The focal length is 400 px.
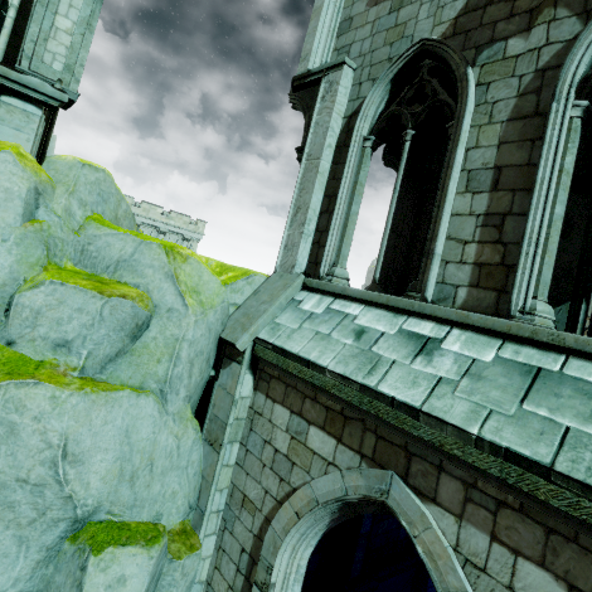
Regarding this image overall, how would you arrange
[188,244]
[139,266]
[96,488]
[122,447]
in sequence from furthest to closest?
[188,244] → [139,266] → [122,447] → [96,488]

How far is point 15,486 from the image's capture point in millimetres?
4555

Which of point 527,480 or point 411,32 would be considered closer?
point 527,480

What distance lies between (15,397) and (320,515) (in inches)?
165

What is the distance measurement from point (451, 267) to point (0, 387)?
19.2ft

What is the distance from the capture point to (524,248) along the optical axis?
5.03 m

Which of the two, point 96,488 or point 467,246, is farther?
point 467,246

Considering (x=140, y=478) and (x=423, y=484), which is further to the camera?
(x=140, y=478)

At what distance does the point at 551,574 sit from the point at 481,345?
214 cm

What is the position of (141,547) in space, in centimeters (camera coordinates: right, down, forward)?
(-183, 291, 493)

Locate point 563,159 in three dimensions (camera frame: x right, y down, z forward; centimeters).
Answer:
(322, -168, 499)

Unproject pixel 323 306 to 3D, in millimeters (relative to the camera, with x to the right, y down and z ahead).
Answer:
(430, 145, 6935)

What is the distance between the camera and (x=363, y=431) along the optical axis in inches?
219

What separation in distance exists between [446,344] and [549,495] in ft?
6.02

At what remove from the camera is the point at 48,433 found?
4.53 metres

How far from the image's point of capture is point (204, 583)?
736 cm

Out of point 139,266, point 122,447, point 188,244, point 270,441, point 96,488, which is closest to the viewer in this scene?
point 96,488

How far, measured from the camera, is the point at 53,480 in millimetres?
4620

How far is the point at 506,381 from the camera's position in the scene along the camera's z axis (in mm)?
4630

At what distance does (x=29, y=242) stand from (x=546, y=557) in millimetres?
7013

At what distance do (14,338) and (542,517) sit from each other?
6238mm

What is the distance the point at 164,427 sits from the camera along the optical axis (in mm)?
5954

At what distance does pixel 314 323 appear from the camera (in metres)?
6.70
